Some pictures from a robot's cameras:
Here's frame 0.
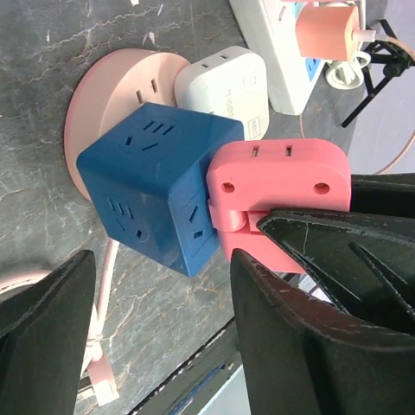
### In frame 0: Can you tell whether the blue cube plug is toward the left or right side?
Left

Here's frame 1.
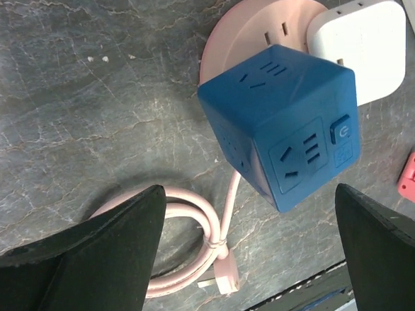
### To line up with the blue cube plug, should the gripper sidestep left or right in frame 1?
Right

